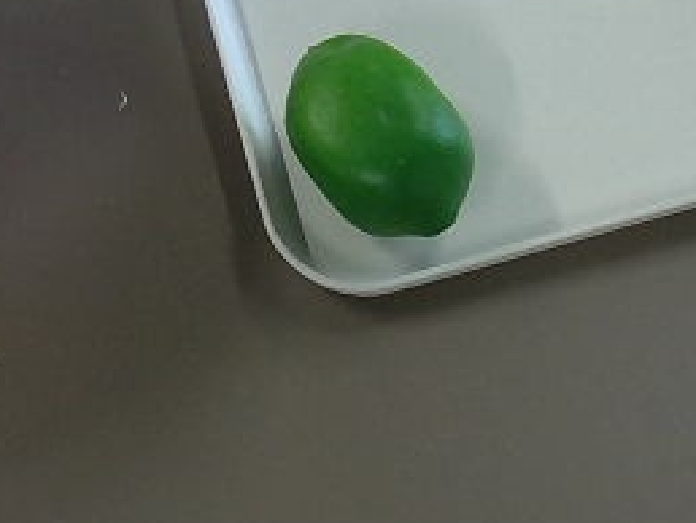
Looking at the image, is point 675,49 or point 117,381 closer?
point 117,381

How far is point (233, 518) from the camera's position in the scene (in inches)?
15.23

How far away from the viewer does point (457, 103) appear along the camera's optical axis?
0.434 meters

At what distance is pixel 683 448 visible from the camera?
1.258 feet

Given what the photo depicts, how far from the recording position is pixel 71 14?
18.12 inches

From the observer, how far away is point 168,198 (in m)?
0.431

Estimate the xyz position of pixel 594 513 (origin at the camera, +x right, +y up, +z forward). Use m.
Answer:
(0.076, -0.078, 0.378)

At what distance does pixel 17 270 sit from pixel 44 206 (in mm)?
24

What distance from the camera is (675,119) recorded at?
42.5 cm

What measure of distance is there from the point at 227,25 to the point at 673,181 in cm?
16.3

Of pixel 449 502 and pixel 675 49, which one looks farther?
pixel 675 49

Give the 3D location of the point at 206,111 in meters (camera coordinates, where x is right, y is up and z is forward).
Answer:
(-0.048, 0.051, 0.442)

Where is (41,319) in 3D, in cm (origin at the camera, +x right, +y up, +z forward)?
(-10.0, -1.9, 41.7)

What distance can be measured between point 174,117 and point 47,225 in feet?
0.186

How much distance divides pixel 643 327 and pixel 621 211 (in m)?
0.041

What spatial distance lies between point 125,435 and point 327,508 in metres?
0.069

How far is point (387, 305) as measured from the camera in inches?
16.14

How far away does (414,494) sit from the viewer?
38.5cm

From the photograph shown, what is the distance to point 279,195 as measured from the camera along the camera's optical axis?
1.378 ft

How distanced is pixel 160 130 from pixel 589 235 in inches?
5.93
